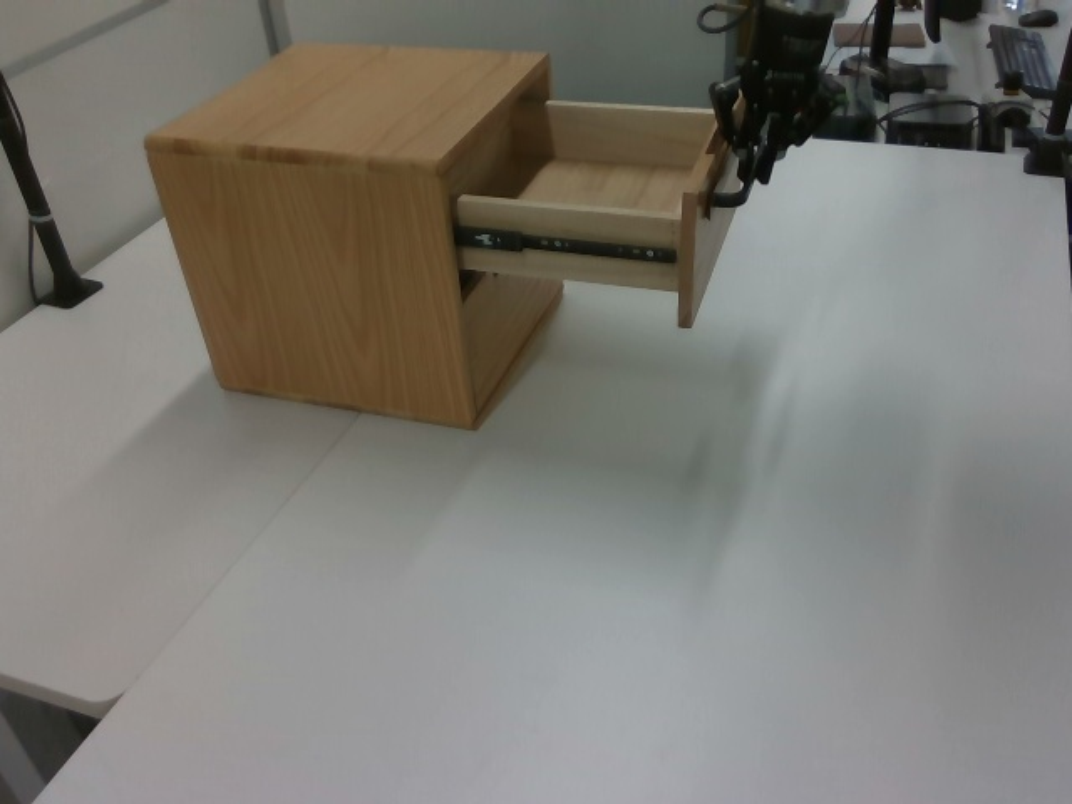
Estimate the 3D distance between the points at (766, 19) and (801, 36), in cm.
3.8
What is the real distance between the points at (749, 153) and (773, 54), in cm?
10.9
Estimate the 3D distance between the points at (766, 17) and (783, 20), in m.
0.019
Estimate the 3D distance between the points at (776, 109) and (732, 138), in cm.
5.1
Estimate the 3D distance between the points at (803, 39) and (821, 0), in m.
0.039
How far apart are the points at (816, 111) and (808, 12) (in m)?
0.114
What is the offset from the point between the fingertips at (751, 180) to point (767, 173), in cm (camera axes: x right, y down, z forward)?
1.5, -0.4, -1.4
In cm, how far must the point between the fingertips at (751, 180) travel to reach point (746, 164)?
2.6
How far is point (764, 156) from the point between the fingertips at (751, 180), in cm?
2.8
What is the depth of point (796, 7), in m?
0.949
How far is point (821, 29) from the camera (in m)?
0.969
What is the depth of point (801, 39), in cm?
97.1
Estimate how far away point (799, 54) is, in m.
0.979
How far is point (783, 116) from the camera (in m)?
1.038
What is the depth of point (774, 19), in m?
0.971
